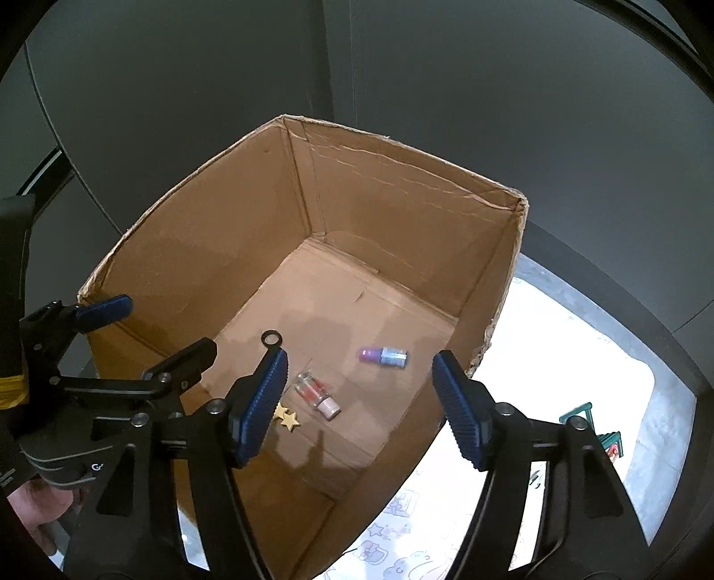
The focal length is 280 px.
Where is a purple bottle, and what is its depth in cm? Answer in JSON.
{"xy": [384, 356], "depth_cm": 34.1}
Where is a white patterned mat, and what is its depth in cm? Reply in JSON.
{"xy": [571, 357], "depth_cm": 31.5}
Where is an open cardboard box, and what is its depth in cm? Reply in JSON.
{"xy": [402, 210], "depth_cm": 27.9}
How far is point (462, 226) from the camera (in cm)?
24.0
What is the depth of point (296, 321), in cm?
36.8
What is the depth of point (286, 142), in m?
0.283
